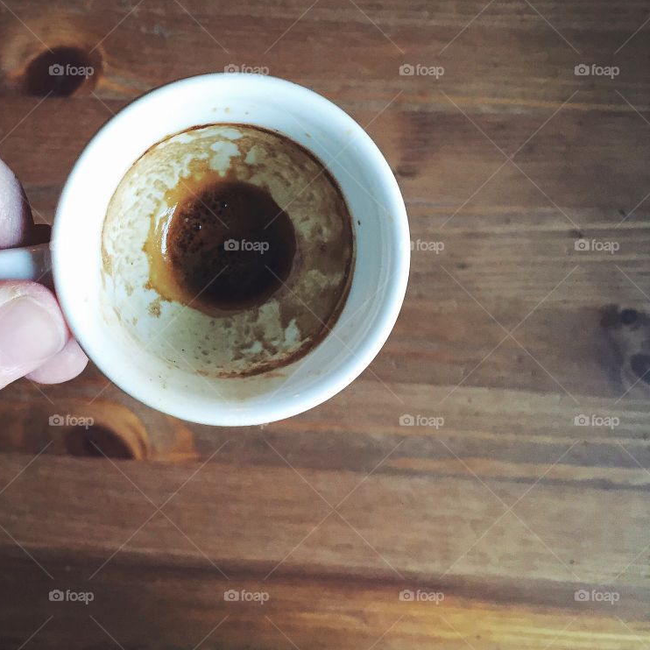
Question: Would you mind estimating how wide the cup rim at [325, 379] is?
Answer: 0.059 m

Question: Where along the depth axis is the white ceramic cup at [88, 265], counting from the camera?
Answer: 0.173 m

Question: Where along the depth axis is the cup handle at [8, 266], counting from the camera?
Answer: 0.175 m

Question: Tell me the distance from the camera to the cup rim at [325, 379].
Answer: 0.164 m

